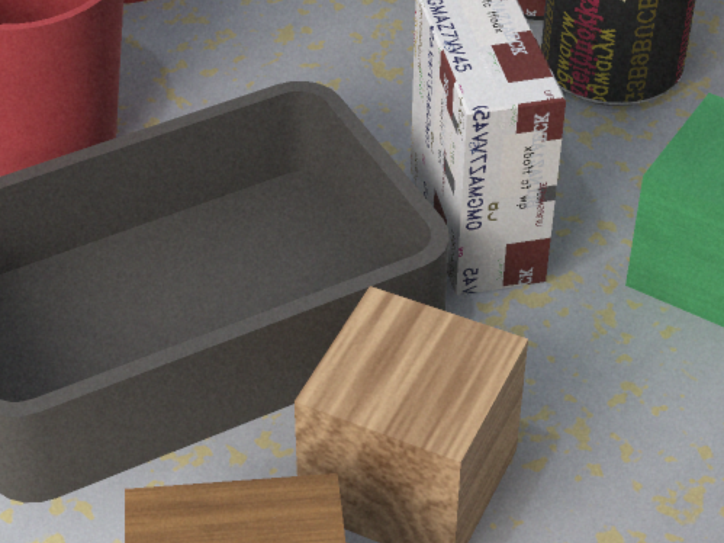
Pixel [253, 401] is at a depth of 20 inches.
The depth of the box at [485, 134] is 20 inches.
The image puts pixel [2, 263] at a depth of 22 inches.
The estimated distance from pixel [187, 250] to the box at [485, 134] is 5 inches.
